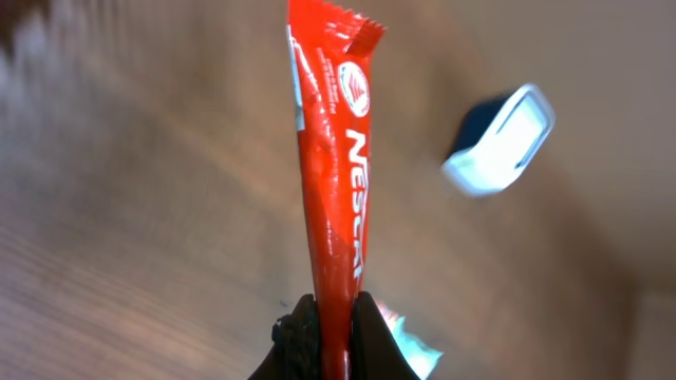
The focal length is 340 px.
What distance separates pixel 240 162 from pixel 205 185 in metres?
0.037

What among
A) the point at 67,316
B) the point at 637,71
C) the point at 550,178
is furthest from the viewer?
the point at 550,178

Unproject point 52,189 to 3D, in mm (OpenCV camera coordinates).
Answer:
(-202, -1, 239)

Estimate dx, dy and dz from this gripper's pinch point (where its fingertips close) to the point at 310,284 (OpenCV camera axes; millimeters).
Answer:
(-28, 61, 252)

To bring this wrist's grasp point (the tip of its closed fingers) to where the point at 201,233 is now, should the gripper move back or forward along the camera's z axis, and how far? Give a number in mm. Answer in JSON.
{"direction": "forward", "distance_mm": 196}

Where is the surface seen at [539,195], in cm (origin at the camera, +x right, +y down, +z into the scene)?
(34.9, 0.9, 59.3)

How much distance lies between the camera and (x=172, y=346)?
10.85 inches

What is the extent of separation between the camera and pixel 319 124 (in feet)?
0.276

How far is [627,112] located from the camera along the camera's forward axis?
1.621ft

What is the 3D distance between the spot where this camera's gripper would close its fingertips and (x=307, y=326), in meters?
0.021

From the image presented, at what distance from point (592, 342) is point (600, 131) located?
0.436 meters

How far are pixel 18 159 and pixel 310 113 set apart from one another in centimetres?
25.5

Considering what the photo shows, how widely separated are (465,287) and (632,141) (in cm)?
35.7

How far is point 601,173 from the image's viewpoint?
0.614m

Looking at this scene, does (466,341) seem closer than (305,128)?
No

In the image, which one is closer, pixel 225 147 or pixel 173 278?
pixel 173 278

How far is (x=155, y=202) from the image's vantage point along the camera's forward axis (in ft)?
0.897

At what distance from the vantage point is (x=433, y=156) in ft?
1.484

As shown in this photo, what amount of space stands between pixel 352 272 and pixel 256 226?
24.7 centimetres

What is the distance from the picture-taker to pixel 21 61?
23.3cm

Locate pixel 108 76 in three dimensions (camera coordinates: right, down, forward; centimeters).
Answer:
(-17.6, -8.7, 25.9)

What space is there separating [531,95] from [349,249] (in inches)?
17.30

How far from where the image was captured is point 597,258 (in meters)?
0.712

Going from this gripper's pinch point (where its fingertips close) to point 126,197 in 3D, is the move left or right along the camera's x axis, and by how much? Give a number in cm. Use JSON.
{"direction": "left", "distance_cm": 16.3}

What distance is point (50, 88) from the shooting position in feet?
0.789

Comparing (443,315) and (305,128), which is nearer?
(305,128)

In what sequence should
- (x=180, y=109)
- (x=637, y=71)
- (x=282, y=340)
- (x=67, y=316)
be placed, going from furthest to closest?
(x=637, y=71)
(x=180, y=109)
(x=67, y=316)
(x=282, y=340)
